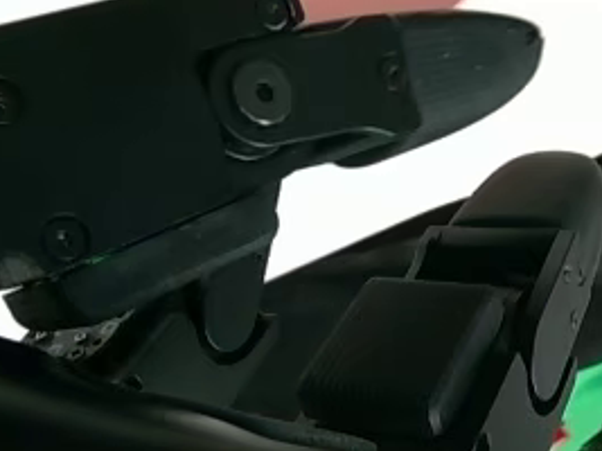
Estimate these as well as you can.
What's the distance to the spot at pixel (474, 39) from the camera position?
108 millimetres
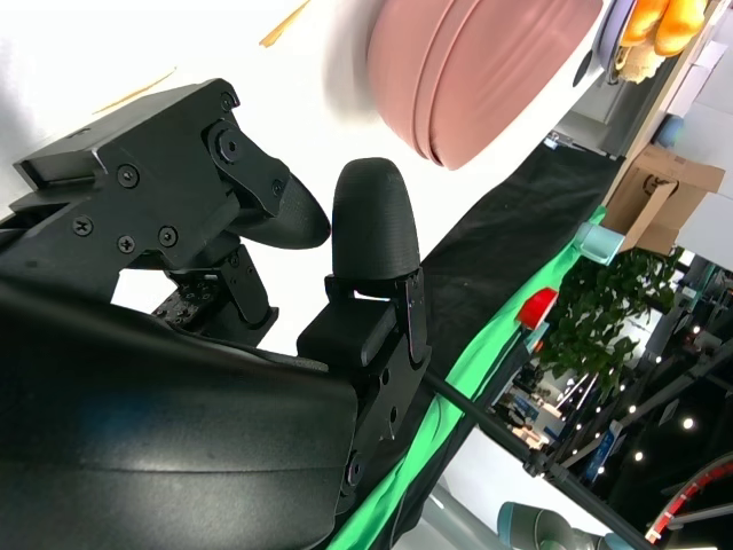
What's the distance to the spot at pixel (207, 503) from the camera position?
65 millimetres
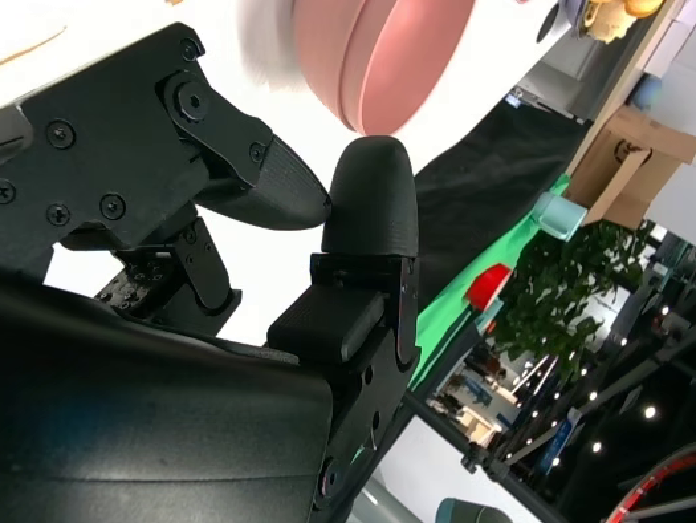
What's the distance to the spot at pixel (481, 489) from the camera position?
2381 millimetres
